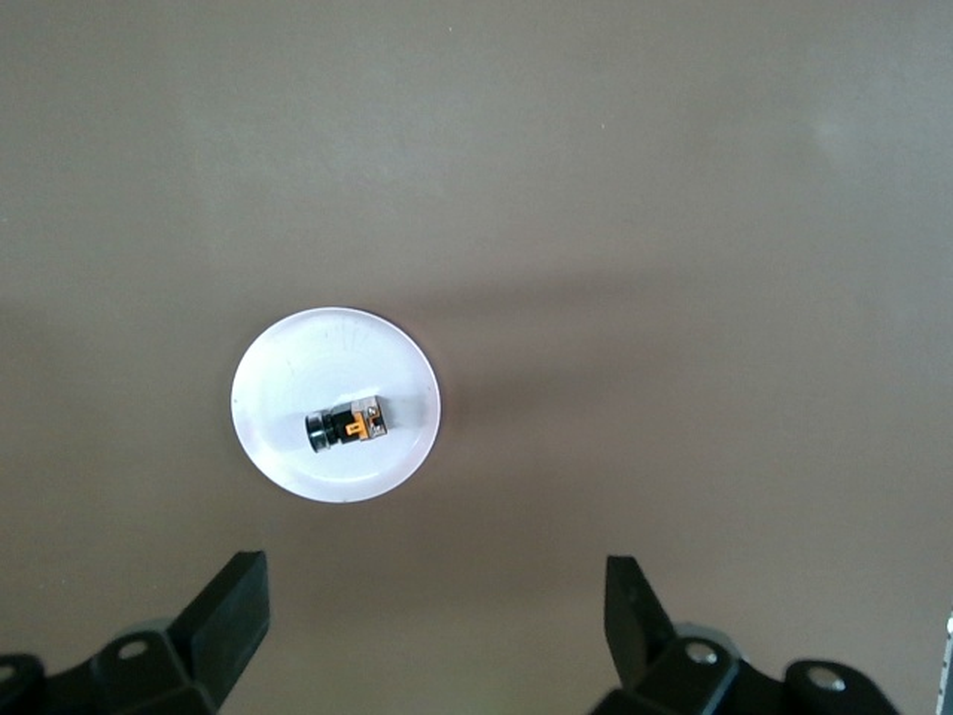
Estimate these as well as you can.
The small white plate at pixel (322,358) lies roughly 39 cm from the fingertips.
